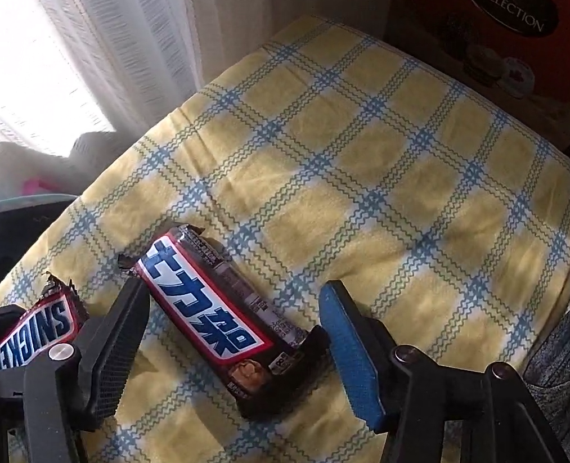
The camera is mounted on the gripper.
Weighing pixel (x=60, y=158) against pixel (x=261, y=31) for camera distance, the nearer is pixel (x=261, y=31).
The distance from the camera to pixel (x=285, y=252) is thirteen centimetres.
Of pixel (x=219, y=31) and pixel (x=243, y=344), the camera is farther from pixel (x=219, y=31).
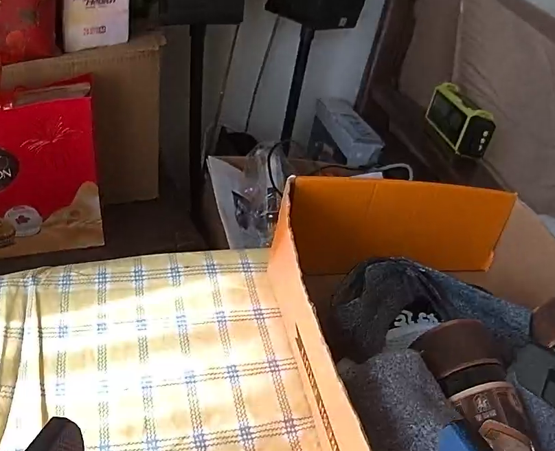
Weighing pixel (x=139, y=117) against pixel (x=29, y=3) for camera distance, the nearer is pixel (x=29, y=3).
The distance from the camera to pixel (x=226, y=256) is thirty-five centimetres.
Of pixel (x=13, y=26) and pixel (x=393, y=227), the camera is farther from pixel (x=13, y=26).
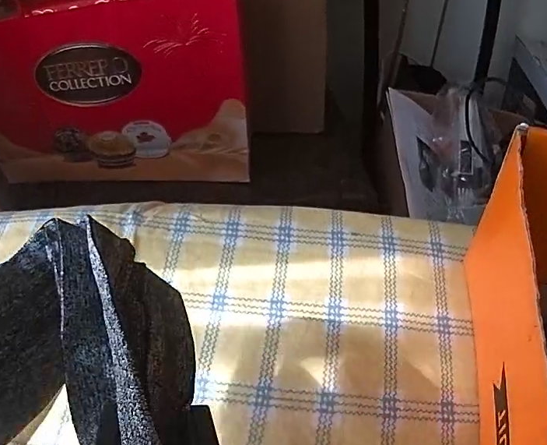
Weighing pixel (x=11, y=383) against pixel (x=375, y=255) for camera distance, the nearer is pixel (x=11, y=383).
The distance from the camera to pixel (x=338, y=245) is twenty-six centimetres.
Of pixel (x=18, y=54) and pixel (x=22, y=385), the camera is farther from pixel (x=18, y=54).
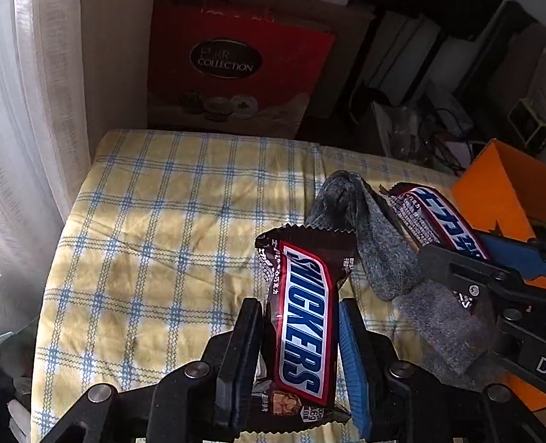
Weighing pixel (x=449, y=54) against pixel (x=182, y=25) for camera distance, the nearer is pixel (x=182, y=25).
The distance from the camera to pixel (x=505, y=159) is thirty-two centimetres.
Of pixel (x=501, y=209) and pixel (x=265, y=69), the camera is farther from pixel (x=265, y=69).
